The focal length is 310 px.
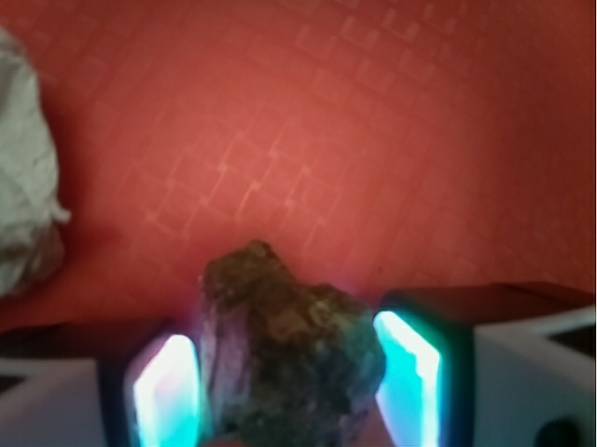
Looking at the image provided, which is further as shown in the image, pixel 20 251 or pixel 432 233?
pixel 432 233

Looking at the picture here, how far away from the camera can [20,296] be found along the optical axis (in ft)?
0.198

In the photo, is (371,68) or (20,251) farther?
(371,68)

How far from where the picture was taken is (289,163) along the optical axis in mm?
69

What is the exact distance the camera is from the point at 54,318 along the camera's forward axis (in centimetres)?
6.1

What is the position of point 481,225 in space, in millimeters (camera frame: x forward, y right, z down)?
(74, 49, -1)

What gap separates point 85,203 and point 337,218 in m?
0.054

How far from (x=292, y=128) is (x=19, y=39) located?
0.221 feet

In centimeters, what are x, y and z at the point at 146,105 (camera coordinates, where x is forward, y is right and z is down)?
(6.6, -3.0, -2.7)

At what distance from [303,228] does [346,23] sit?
5.1 cm

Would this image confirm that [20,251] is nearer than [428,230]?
Yes

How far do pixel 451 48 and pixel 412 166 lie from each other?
0.113 ft

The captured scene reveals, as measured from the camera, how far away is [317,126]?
7.0 cm

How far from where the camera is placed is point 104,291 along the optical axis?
63 millimetres

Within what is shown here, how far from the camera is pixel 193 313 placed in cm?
6.4

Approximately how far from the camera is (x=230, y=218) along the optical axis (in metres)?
0.067

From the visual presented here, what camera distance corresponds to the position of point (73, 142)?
6.3 cm

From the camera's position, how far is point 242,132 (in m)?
0.068

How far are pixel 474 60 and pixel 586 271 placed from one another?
0.217 ft

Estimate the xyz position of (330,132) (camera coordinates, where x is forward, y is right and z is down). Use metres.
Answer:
(0.070, 0.011, -0.022)
